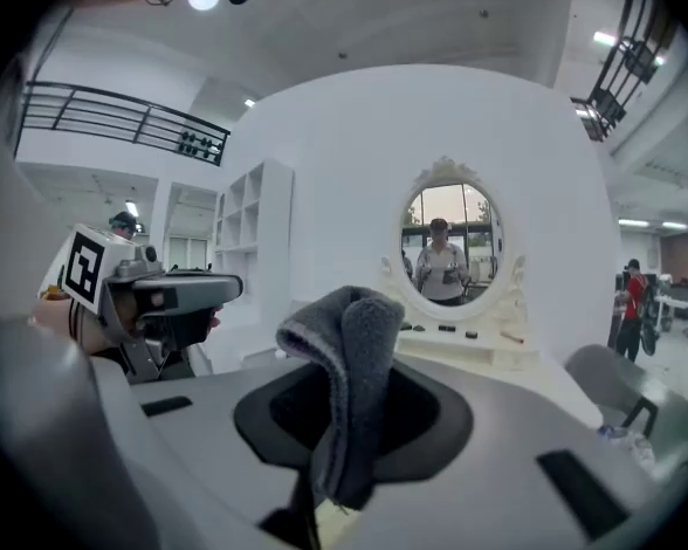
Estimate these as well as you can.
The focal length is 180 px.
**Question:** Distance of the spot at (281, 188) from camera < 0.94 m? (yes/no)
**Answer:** No.

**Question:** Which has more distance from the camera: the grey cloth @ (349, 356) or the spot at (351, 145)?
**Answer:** The spot at (351, 145).

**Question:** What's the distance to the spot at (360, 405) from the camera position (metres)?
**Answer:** ~0.079 m.

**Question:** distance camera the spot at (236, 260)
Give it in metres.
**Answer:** ~1.592 m.

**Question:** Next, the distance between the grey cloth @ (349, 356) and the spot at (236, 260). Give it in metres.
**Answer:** ~1.848 m.

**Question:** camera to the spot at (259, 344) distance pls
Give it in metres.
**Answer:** ~1.084 m.

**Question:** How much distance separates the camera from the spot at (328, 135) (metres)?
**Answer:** ~1.043 m.

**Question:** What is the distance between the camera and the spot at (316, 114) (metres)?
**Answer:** ~1.124 m.

